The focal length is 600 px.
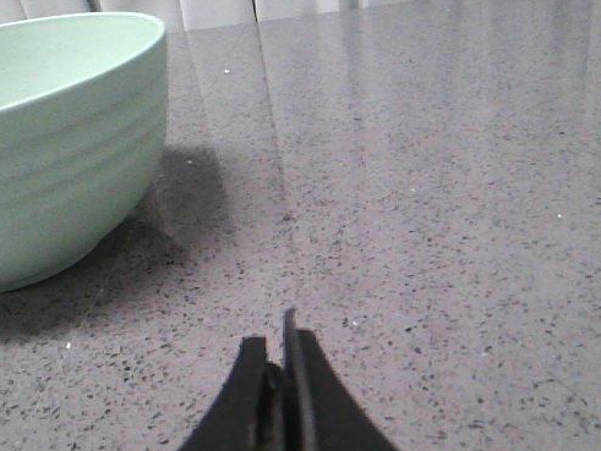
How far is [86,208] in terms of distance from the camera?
24.4 centimetres

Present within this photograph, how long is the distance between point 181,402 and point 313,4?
2.033 feet

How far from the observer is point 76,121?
21.8cm

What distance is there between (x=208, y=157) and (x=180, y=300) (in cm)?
15.7

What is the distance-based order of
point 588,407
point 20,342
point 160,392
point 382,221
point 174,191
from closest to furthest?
point 588,407, point 160,392, point 20,342, point 382,221, point 174,191

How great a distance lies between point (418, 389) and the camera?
0.206 meters

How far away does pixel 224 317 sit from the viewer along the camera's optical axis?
250 mm

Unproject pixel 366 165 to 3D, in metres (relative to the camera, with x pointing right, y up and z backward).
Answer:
(0.039, 0.035, -0.356)

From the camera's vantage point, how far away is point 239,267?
28.1 centimetres

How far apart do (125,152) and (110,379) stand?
0.091 meters

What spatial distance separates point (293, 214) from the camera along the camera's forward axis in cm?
31.6

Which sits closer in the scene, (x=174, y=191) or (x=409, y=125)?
(x=174, y=191)

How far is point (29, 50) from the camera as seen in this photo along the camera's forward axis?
0.354m

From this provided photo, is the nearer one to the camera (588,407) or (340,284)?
(588,407)

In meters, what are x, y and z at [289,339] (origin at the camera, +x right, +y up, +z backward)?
(-0.002, -0.021, -0.110)

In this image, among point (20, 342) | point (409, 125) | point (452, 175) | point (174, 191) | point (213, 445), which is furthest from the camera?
point (409, 125)

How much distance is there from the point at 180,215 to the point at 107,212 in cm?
7.6

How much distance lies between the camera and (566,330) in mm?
222

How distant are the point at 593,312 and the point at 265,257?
0.449ft

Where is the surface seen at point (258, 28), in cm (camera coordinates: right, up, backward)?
(-4.9, 23.1, -70.3)

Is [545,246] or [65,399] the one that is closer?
[65,399]

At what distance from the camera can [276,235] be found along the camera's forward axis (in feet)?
0.986

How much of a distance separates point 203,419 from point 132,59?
0.606 ft
